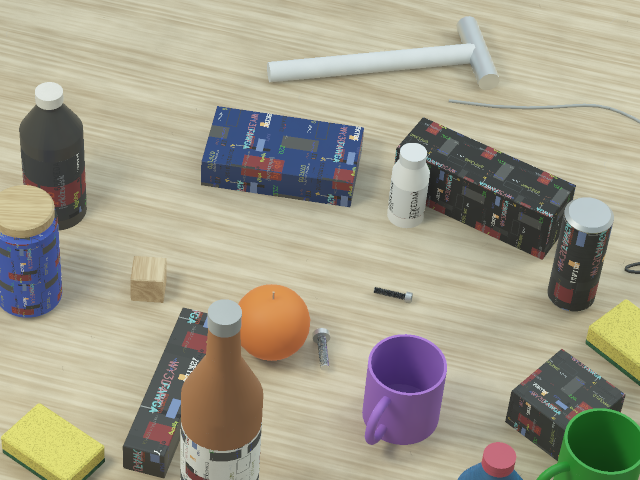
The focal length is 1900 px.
[request] Now find how far the bolt at pixel (322, 341) is from the point at (425, 172).
[reply] The point at (425, 172) and the bolt at pixel (322, 341) sit about 0.8 ft from each other.
[request] The bolt at pixel (322, 341) vs the point at (474, 59): is the first one nearer the camera?
[reply] Yep.
[request] Let me check the distance from the box at pixel (282, 156) to the point at (419, 289).
[reply] The point at (419, 289) lies at a distance from the box at pixel (282, 156) of about 0.7 ft.
[request] Does the point at (462, 61) appear closer to the camera than the point at (86, 337) in this picture?
[reply] Nope.
[request] the depth at the mug at pixel (405, 374)?
[reply] The z-distance from the camera to the mug at pixel (405, 374) is 6.6 ft.
